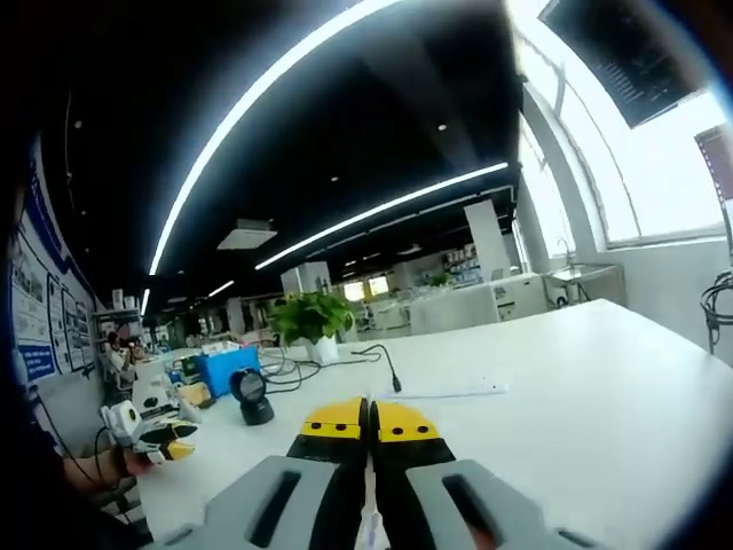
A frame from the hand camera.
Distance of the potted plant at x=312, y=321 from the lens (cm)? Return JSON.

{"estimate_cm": 94.8}

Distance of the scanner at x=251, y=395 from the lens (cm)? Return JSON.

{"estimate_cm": 45.8}

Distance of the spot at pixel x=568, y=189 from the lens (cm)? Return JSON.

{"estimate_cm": 154.5}

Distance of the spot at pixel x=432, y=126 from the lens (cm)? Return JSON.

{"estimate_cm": 244.3}

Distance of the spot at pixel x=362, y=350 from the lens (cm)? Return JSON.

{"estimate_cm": 109.6}

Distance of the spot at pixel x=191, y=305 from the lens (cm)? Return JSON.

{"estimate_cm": 519.4}

